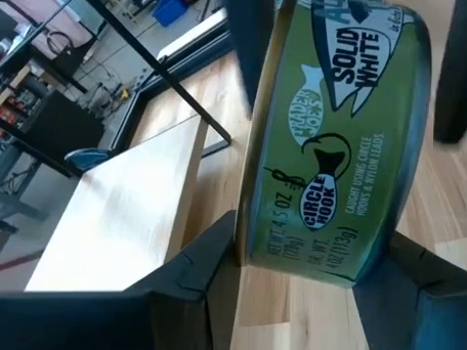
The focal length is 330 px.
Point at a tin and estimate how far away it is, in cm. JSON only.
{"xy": [339, 118], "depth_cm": 6.7}
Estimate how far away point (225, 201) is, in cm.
29.5
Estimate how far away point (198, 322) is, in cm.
5.5
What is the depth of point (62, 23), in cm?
424.9
